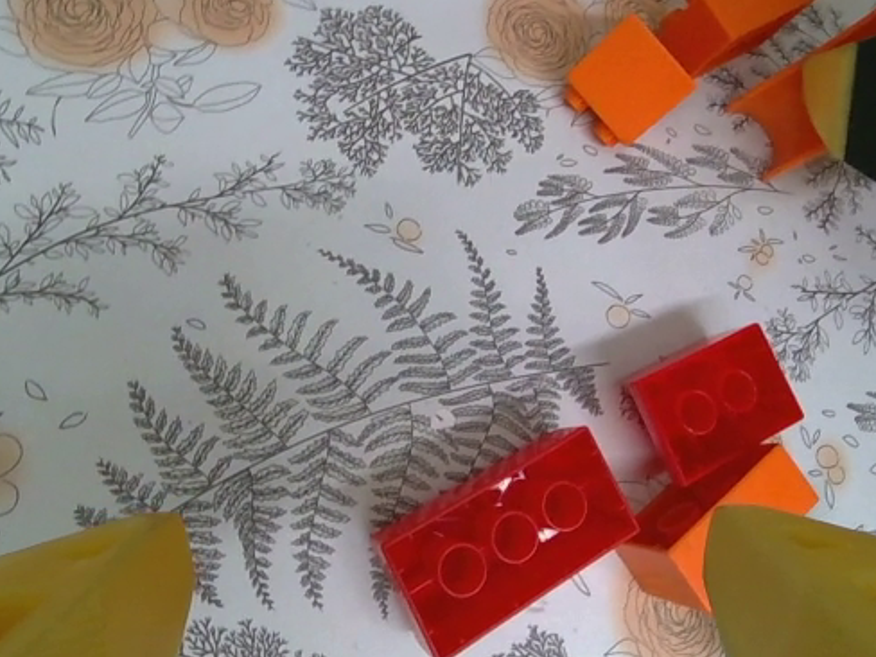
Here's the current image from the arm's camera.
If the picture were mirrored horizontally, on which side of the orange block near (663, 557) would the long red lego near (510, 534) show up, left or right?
right

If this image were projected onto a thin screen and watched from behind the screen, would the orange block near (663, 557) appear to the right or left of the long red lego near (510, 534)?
left

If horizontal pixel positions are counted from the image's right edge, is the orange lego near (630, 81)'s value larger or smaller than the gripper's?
smaller

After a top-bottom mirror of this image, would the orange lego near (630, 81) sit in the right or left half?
right

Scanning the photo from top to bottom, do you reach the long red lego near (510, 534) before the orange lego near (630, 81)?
no

